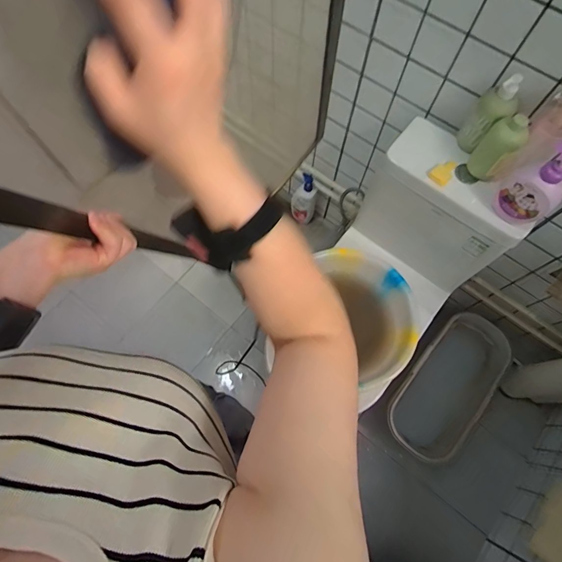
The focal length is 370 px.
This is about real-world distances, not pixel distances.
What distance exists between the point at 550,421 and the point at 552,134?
111.2 cm

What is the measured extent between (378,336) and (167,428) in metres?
0.769

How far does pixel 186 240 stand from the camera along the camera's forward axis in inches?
13.76

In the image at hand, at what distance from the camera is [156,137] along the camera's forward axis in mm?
249

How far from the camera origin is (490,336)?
1.314 m

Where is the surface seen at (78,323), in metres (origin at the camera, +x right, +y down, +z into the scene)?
(-0.791, 0.166, 1.434)

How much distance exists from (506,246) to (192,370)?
1.092 metres

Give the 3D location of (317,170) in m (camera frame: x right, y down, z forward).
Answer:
(0.136, -0.410, 1.367)

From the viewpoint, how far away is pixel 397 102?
0.941 meters

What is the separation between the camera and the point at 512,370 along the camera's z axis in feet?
4.366

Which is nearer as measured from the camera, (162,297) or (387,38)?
(387,38)

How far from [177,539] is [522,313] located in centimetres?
135.4

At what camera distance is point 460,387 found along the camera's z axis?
1.328 m

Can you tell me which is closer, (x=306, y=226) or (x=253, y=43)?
(x=253, y=43)

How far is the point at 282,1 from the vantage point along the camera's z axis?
923 millimetres

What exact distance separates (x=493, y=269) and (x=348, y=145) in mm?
609

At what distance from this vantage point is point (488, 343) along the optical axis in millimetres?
1315

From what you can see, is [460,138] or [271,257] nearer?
[271,257]

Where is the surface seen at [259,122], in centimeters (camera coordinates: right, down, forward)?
(-7.8, -56.7, 131.8)

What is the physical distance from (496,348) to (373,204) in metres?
0.715

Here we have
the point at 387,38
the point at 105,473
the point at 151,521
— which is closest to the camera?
the point at 151,521

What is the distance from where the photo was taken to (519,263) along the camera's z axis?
1076 millimetres

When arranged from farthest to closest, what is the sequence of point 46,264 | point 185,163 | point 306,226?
point 306,226 → point 46,264 → point 185,163
